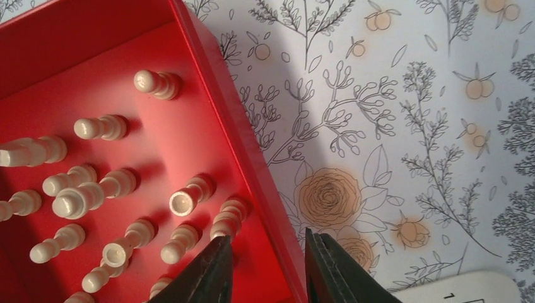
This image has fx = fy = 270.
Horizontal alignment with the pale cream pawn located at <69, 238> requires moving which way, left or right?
left

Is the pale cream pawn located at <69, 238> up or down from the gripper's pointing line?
down

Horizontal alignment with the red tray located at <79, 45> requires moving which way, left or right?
left

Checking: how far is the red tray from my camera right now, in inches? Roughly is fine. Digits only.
5

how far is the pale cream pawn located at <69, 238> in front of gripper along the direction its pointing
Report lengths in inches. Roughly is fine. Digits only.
2

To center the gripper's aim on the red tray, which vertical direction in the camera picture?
up

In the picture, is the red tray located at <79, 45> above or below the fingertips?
above

